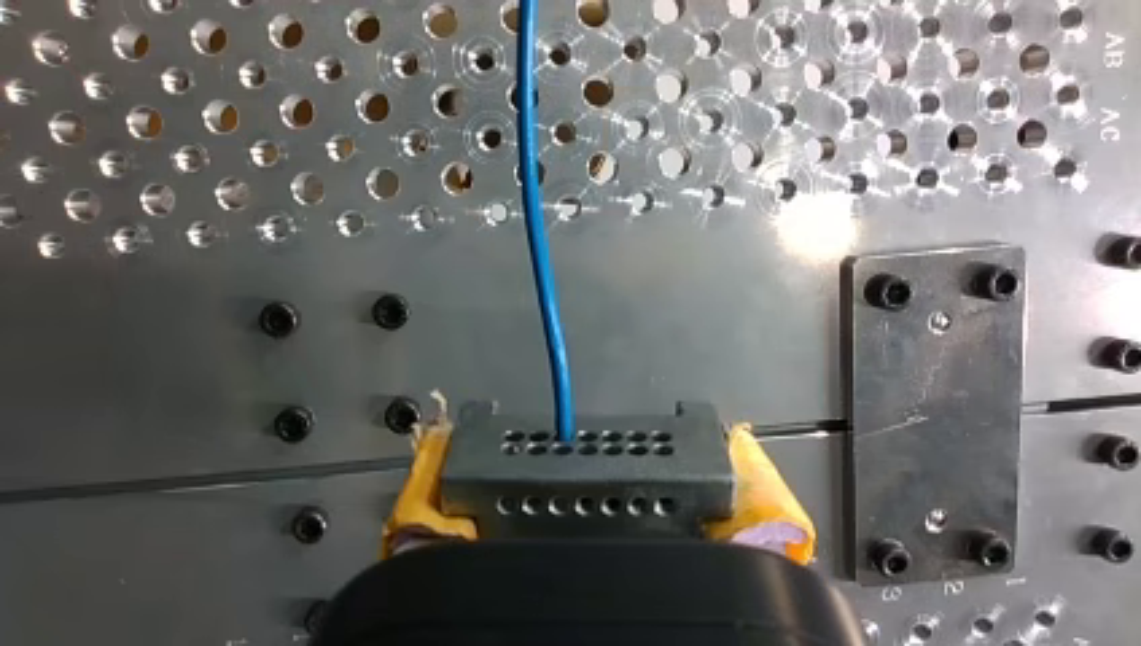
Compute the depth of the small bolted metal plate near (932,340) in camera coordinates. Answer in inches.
9.1 inches
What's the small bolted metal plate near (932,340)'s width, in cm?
4.9 centimetres
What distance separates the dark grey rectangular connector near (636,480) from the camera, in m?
0.111 metres
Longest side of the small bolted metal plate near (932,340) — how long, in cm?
9.9 centimetres
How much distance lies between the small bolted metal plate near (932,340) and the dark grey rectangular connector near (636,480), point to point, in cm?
15.4 centimetres
